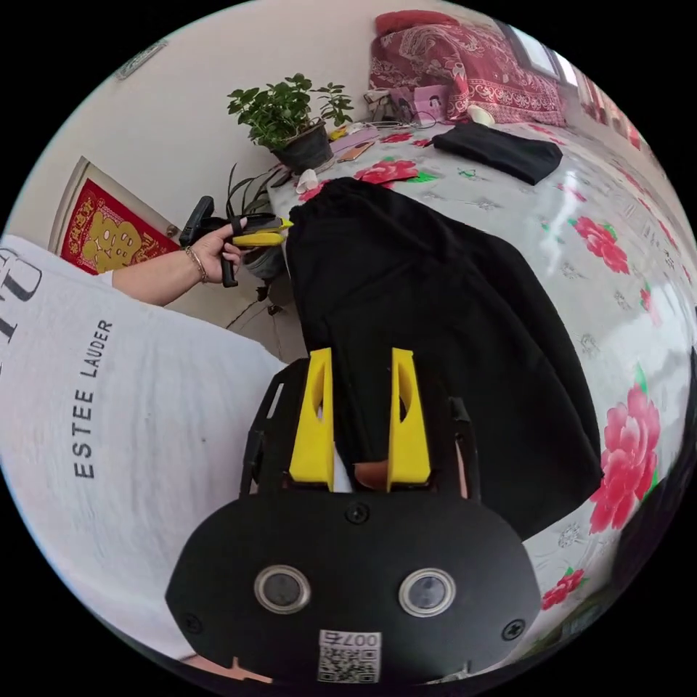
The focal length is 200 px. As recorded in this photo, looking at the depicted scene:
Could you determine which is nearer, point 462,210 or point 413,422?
point 413,422

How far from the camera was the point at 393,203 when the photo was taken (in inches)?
13.87

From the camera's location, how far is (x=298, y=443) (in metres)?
0.07

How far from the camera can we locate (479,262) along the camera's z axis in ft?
0.90

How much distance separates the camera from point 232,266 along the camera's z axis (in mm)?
326

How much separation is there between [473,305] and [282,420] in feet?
0.96

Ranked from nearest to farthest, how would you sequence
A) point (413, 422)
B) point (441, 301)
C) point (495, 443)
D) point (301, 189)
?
point (413, 422), point (495, 443), point (441, 301), point (301, 189)

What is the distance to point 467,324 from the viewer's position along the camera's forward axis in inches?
9.97

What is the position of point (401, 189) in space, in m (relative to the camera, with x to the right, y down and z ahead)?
(0.137, -0.459, 0.440)

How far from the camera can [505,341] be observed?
0.23 meters

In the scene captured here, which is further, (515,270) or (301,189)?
(301,189)

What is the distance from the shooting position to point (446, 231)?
0.978 feet

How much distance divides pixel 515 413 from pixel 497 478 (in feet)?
0.27

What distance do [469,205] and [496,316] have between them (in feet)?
1.04

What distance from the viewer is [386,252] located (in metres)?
0.34

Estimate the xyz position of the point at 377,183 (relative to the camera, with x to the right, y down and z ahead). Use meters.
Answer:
(0.081, -0.531, 0.488)

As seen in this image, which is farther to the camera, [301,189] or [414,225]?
[301,189]

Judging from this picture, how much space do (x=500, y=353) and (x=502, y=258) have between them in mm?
160

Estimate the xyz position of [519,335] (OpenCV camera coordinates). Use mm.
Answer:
(223, -28, 216)

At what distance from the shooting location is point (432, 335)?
268 mm

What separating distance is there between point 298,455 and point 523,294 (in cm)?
33.6

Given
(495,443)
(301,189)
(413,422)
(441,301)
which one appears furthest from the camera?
(301,189)

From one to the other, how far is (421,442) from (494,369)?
0.22 metres
